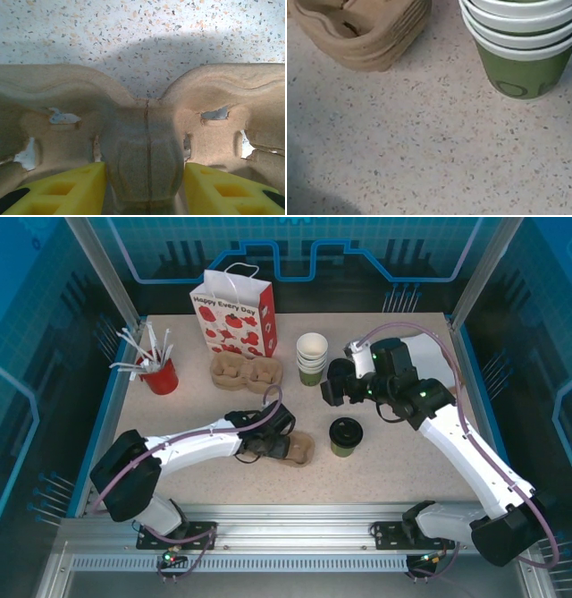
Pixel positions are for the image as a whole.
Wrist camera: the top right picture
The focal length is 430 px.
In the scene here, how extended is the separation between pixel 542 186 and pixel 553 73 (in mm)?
93

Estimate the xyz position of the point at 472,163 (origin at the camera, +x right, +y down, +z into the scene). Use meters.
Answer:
(0.036, 0.047, 0.371)

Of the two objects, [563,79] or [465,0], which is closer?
[465,0]

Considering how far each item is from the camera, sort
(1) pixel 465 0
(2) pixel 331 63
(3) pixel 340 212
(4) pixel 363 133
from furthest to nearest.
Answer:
(2) pixel 331 63 → (4) pixel 363 133 → (3) pixel 340 212 → (1) pixel 465 0

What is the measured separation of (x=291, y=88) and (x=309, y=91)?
0.068ft

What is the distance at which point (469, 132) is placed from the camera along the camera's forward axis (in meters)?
0.383

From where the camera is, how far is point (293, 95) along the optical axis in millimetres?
429

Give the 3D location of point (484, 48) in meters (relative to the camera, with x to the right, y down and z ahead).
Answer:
(0.039, -0.042, 0.309)

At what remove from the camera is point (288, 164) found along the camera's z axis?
0.399 m

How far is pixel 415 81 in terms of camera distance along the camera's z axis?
412mm

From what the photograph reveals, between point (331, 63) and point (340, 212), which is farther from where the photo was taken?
point (331, 63)

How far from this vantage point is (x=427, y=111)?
398 mm

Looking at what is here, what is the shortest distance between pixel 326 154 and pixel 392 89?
87 millimetres

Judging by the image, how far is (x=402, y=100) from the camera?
0.407 metres

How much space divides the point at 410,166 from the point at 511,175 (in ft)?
0.285

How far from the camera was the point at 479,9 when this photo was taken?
0.853ft

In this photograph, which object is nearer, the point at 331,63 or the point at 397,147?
the point at 397,147

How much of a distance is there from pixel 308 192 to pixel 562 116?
233mm

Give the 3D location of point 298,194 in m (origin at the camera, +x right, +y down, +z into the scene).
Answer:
(-0.118, 0.078, 0.386)

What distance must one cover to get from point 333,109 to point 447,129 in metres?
0.114

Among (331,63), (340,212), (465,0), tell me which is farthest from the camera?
(331,63)

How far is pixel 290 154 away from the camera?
1.323ft

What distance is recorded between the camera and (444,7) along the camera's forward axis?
44.1 centimetres
